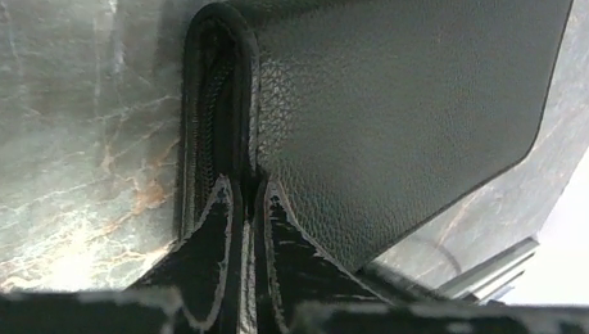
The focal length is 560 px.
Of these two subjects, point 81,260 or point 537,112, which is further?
point 537,112

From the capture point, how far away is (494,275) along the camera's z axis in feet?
2.081

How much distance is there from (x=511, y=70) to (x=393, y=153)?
0.314 ft

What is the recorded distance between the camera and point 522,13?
0.253 meters

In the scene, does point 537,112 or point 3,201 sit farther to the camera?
point 537,112

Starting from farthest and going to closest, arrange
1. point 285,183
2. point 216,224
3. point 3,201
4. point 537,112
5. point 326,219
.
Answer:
1. point 537,112
2. point 326,219
3. point 285,183
4. point 3,201
5. point 216,224

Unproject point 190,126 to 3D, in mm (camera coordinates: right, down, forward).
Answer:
(-30, -12, 156)

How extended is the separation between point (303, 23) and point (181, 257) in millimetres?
80

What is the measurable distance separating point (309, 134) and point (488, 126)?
5.14 inches

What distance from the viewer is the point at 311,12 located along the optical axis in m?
0.150

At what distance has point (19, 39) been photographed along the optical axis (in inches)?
4.51

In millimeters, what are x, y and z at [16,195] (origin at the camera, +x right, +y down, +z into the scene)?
(-70, 7, 135)

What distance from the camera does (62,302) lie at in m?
0.034

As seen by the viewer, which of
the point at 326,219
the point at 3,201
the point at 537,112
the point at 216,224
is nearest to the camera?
the point at 216,224

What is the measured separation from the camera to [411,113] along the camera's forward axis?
20.5 centimetres

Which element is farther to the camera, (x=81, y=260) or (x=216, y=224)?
(x=81, y=260)

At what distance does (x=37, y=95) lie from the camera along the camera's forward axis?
0.125m

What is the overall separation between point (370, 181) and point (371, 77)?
4.0 centimetres

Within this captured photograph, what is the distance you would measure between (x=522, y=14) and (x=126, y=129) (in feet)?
0.627

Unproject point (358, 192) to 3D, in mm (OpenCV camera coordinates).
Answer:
(22, 8, 195)

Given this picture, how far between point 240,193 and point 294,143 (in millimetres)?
32

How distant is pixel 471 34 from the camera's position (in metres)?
0.221

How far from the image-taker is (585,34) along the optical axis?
0.419 meters
